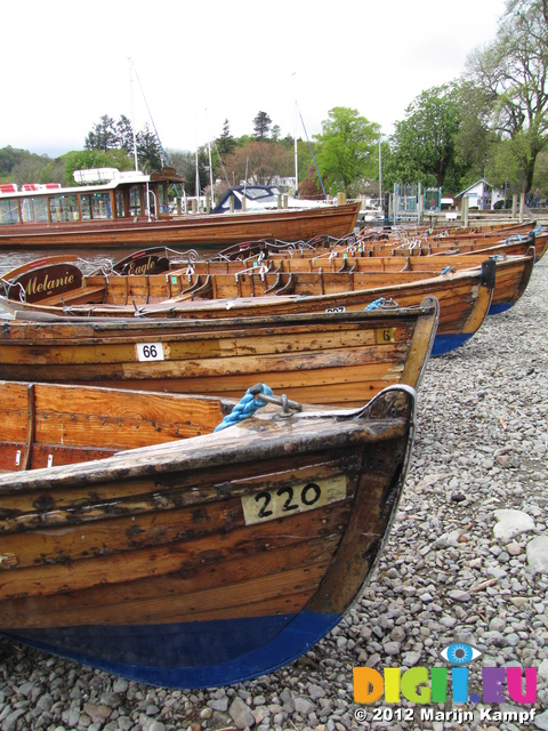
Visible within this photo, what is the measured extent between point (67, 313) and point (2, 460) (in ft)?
11.7

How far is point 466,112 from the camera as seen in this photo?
115ft

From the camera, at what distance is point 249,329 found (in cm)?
480

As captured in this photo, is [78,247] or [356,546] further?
[78,247]

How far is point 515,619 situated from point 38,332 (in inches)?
178

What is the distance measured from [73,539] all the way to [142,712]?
3.47 ft

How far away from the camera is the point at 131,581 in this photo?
98.7 inches

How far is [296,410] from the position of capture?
262 cm

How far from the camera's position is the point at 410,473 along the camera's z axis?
5.07m

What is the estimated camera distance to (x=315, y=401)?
16.2 feet

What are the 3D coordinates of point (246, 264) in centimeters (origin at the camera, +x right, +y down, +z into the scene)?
(-63, -226, 1234)

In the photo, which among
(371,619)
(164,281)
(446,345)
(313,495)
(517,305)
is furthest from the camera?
(517,305)

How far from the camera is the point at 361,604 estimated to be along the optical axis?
3344 millimetres

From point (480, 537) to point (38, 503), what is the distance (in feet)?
10.1

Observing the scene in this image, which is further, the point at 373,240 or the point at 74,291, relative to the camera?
the point at 373,240

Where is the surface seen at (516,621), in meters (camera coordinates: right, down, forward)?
(1.38, 1.46, 3.13)

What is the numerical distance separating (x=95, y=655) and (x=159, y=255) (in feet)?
36.0

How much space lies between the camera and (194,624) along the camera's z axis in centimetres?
267

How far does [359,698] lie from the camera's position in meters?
2.72

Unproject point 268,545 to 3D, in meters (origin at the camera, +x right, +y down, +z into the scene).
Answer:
(-0.02, 0.81, 2.47)

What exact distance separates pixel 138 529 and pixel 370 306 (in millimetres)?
3498

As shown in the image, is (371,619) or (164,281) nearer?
(371,619)

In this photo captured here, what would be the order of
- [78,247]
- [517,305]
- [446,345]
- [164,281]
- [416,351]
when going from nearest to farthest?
[416,351]
[446,345]
[164,281]
[517,305]
[78,247]
